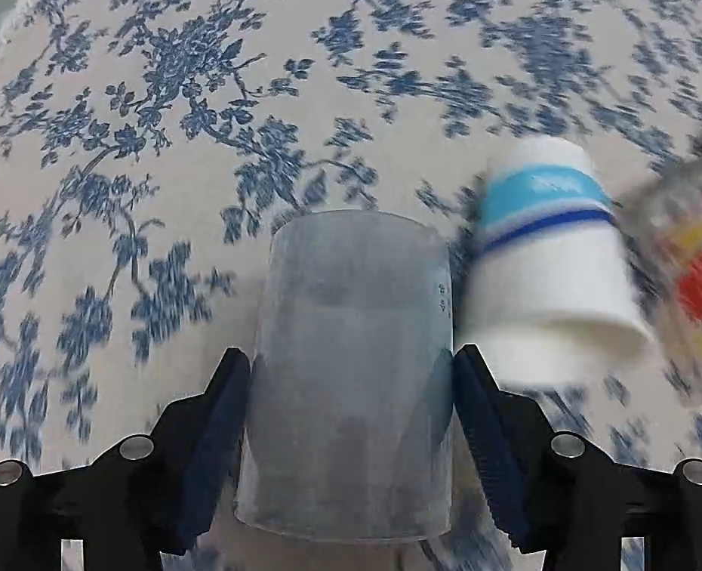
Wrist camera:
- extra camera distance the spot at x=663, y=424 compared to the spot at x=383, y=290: 2.5 inches
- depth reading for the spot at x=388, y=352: 4.2 inches
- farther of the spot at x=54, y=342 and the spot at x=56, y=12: The spot at x=56, y=12
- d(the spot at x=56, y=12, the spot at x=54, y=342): 11.0 inches
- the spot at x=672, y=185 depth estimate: 6.7 inches
